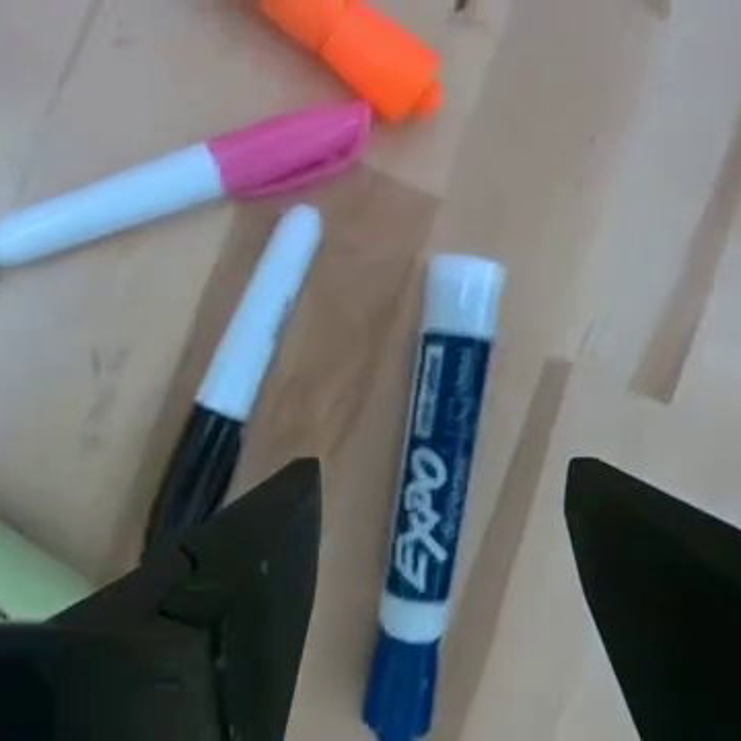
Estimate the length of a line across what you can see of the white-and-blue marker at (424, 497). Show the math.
Actual size: about 1.6 cm
Opposite edges: (399, 494), (465, 503)
Apparent size = sqrt((465 - 399)^2 + (503 - 494)^2) = 67 px
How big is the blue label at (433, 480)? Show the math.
Actual size: about 6.3 cm
Opposite edges: (415, 600), (457, 335)
Apparent size = sqrt((457 - 415)^2 + (600 - 335)^2) = 268 px
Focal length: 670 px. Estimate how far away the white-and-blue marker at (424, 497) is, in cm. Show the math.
Distance from the camera = focal length * actual size / apparent size = 670 * 1.6 / 67 = 16.0 cm
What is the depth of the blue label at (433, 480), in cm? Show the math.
Distance from the camera = focal length * actual size / apparent size = 670 * 6.3 / 268 = 15.8 cm
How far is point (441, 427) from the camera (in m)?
0.157
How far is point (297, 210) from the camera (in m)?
0.155
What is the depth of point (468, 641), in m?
0.181
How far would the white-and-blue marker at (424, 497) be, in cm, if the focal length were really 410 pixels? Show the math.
Distance from the camera = focal length * actual size / apparent size = 410 * 1.6 / 67 = 9.8 cm
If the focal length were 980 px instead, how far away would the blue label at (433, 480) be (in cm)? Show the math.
Distance from the camera = focal length * actual size / apparent size = 980 * 6.3 / 268 = 23.0 cm
